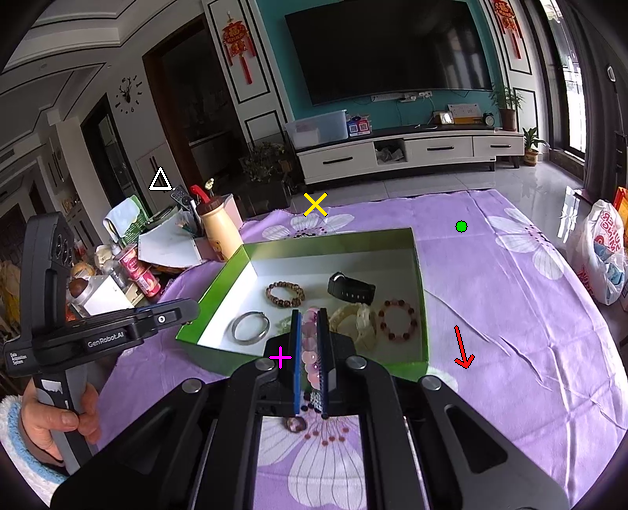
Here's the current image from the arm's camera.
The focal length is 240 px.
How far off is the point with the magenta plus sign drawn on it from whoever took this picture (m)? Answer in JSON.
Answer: {"answer_m": 0.09}
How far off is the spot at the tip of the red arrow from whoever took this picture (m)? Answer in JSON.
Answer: {"answer_m": 0.20}
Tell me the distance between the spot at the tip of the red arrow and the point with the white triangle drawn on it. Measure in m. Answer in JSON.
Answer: {"answer_m": 3.15}
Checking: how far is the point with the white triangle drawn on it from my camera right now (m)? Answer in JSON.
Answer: {"answer_m": 2.41}
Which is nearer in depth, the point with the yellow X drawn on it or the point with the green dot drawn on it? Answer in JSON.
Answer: {"answer": "point with the green dot drawn on it"}
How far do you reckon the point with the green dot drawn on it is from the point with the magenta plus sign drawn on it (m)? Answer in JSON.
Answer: {"answer_m": 0.44}
